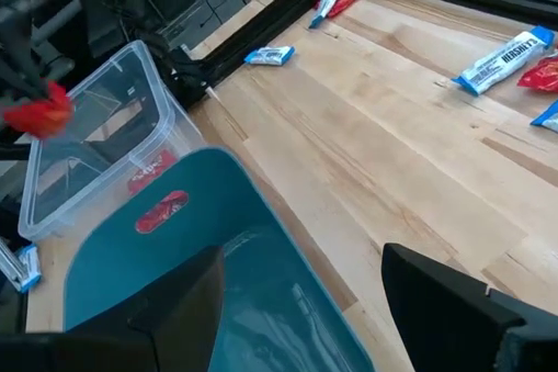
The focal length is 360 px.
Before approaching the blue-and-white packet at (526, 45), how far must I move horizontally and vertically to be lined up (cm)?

Right: 23.0 cm, up: 7.4 cm

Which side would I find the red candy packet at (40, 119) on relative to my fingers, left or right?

Left

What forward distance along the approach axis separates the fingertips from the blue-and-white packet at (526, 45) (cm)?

Approx. 27.2 cm

